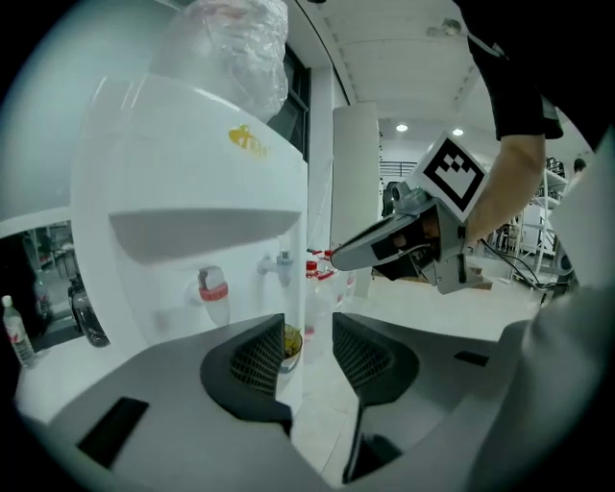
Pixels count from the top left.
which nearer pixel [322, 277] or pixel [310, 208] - Pixel [322, 277]
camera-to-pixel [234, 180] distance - 0.13 m
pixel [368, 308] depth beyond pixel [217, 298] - 1.06 m
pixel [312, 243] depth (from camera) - 1.52 m
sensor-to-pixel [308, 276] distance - 0.70 m
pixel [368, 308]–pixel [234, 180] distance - 1.37 m
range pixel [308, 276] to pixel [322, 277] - 0.07 m
